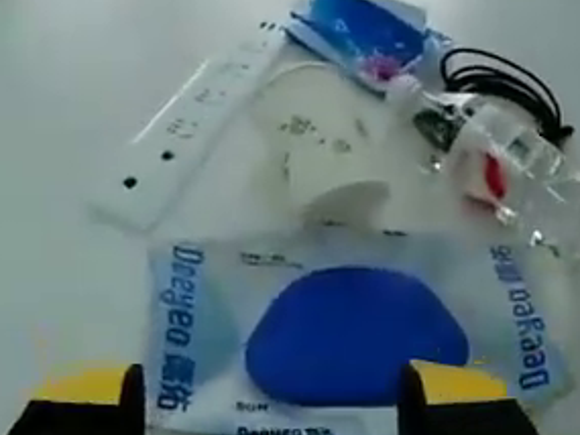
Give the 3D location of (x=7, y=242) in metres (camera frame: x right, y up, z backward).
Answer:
(-0.202, -0.024, -0.262)

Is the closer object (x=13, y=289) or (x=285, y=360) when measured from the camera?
(x=285, y=360)

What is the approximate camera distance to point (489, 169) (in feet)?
0.796

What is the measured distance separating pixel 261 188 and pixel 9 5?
22.01 inches

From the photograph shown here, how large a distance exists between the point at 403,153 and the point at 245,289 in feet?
0.529

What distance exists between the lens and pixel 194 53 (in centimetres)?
39.0

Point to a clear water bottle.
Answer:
(505, 167)

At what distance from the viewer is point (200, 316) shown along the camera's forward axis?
0.690ft

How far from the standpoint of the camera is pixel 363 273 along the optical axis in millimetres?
229

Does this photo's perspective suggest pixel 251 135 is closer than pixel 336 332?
No

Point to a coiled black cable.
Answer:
[505,80]

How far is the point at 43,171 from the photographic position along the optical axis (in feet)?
0.992

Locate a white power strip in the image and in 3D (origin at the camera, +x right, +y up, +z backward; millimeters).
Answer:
(194, 120), at (-76, 76, -332)

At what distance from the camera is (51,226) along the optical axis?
0.272 m

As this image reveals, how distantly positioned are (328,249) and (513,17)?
0.433m

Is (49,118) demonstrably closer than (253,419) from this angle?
No

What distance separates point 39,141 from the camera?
0.322 m

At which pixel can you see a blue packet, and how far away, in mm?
[369, 25], 349 mm

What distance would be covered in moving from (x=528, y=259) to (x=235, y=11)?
1.281ft

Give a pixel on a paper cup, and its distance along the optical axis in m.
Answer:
(332, 167), 0.226 m

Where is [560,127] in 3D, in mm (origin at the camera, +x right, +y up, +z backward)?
(237, 72, -318)

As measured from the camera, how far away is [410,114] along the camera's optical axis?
0.973ft
